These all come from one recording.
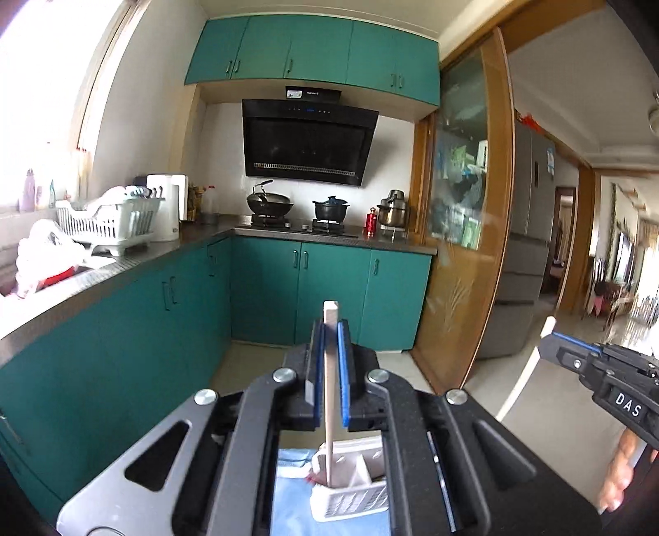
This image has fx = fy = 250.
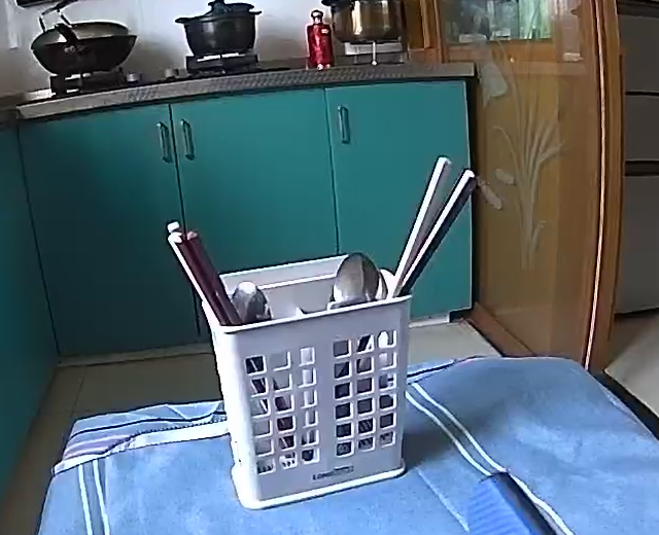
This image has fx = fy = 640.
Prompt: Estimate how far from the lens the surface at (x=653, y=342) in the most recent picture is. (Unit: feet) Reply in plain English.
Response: Looks like 5.8 feet.

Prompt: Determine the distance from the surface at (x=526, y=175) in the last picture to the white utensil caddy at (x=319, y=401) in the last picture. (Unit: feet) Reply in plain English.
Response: My estimate is 4.2 feet.

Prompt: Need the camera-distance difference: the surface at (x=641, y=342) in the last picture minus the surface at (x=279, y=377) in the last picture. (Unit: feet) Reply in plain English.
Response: Roughly 4.4 feet farther from the camera.

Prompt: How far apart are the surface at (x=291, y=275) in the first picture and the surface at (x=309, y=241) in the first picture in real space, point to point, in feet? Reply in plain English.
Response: Roughly 0.8 feet.

